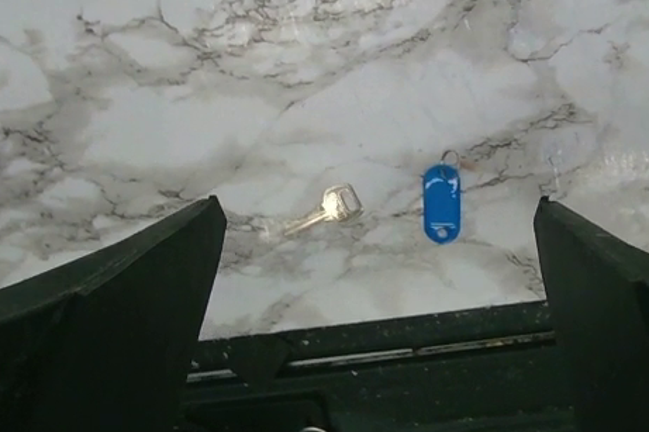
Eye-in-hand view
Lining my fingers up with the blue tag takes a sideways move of 3 centimeters to the right.
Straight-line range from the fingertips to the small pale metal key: 20 centimeters.
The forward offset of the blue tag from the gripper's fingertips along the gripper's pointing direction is 10 centimeters.
